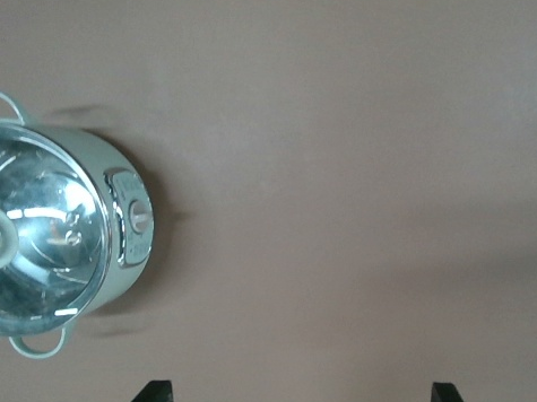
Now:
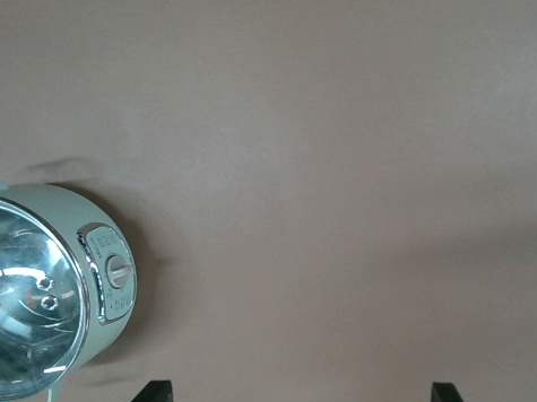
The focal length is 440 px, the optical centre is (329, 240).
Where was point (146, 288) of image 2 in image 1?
[162, 241]
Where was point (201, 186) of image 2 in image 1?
[225, 143]
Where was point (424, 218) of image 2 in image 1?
[442, 190]
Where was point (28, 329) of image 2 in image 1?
[43, 272]
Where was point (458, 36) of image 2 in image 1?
[488, 14]
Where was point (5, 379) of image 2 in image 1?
[19, 316]
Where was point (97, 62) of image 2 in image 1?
[132, 12]
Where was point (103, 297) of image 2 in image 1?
[124, 240]
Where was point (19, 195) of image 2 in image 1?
[50, 132]
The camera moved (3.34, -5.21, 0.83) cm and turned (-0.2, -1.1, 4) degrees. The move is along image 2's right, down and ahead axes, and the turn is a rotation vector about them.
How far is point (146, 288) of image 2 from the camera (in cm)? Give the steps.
In image 1: (162, 241)
Lens distortion: small
Corrected for the turn = (162, 241) rotated by (0.2, 1.1, -4) degrees = (172, 251)
Parallax in y = 251 − 288 = -37 px
Pixels from centre = 251 − 240 = 11 px
Depth = (focal length × move down − pixels from centre × move ahead) / parallax = (440 × (-5.21) − 11 × 0.83) / (-37) = (-2292.4 − 9.13) / (-37) = -2301.53 / (-37) = 62.2 cm
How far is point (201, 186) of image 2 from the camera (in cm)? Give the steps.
In image 1: (225, 143)
Lens distortion: small
Corrected for the turn = (225, 143) rotated by (0.2, 1.1, -4) degrees = (227, 149)
Parallax in y = 149 − 186 = -37 px
Pixels from centre = 149 − 240 = -91 px
Depth = (focal length × move down − pixels from centre × move ahead) / parallax = (440 × (-5.21) − (-91) × 0.83) / (-37) = (-2292.4 − (-75.53)) / (-37) = -2216.87 / (-37) = 59.9 cm
